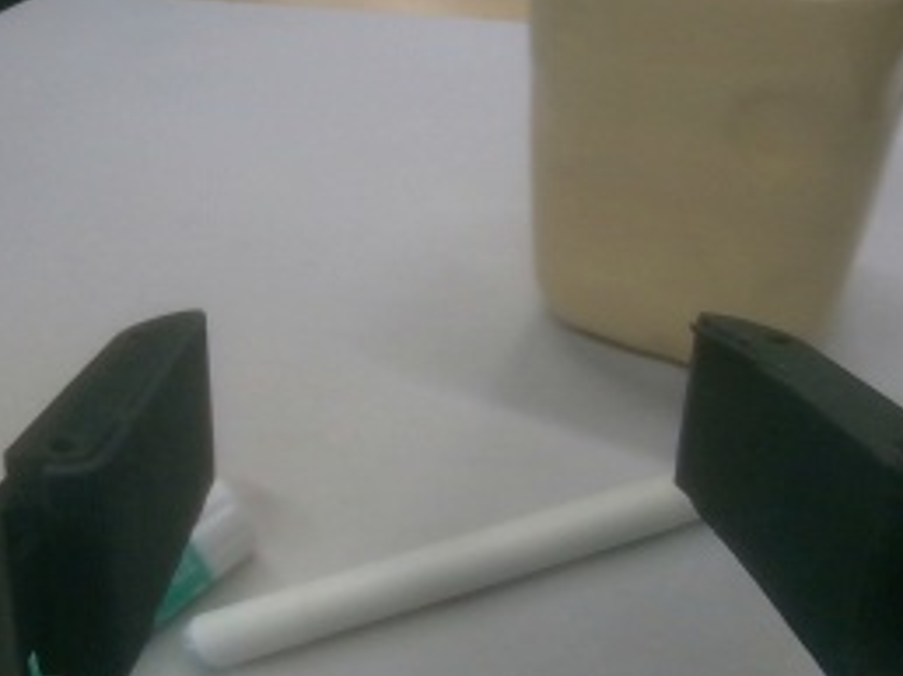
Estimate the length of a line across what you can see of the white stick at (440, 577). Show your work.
True size ≈ 1.3 cm
Edge pixels: (430, 543), (447, 600)
Size in pixels = sqrt((447 - 430)^2 + (600 - 543)^2) = 59 px
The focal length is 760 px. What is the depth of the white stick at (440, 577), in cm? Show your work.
Depth = focal length * true size / size in pixels = 760 * 1.3 / 59 = 16.7 cm
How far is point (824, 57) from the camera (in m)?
0.15
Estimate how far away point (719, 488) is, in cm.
9.2
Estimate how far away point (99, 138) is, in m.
0.39
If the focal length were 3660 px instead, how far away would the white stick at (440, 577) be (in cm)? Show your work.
Depth = focal length * true size / size in pixels = 3660 * 1.3 / 59 = 80.6 cm
